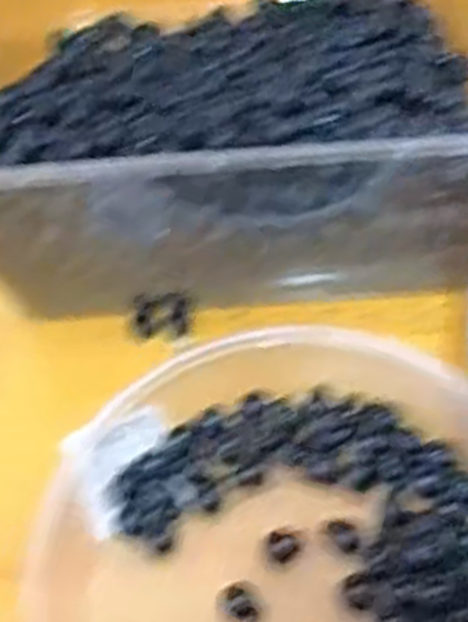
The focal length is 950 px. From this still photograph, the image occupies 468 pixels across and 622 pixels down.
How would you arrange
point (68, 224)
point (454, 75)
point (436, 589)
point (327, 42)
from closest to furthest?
point (436, 589)
point (68, 224)
point (454, 75)
point (327, 42)

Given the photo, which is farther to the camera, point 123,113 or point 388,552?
point 123,113

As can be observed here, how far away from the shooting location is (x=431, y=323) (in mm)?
513

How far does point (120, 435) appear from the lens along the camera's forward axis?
48.1cm

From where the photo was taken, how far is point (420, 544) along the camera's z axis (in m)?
0.435

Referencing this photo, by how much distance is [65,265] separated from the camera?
1.564 feet

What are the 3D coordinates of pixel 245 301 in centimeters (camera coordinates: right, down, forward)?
(0.6, -0.6, 53.4)

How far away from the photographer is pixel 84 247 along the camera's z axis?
46.8 cm

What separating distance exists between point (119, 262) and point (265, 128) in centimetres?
10.9

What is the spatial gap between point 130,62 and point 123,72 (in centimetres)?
1.7

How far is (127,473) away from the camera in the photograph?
0.465 meters

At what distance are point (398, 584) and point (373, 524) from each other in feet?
0.099

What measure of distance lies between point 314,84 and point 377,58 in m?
0.048

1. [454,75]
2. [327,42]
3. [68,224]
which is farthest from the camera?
[327,42]

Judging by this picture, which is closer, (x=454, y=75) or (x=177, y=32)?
(x=454, y=75)

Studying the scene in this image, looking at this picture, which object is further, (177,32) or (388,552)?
(177,32)

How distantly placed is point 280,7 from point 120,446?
0.331 metres

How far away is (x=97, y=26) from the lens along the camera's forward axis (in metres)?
0.655

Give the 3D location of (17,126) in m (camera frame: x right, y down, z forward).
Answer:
(-0.116, -0.100, 0.514)

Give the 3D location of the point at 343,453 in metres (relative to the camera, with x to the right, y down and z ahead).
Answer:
(0.053, 0.069, 0.464)

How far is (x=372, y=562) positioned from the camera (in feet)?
1.417

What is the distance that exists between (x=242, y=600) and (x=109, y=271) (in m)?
0.173

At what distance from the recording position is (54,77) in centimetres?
58.4
